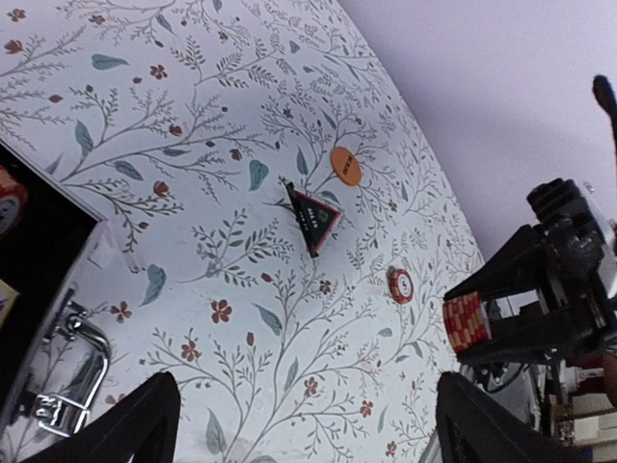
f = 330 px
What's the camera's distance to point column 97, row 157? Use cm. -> 18.5 cm
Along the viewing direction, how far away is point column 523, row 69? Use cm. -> 47.7 cm
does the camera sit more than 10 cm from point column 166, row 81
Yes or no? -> yes
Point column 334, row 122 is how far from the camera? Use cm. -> 38.9 cm
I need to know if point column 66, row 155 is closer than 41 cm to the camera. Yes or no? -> yes
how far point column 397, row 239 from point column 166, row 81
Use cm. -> 31.2 cm
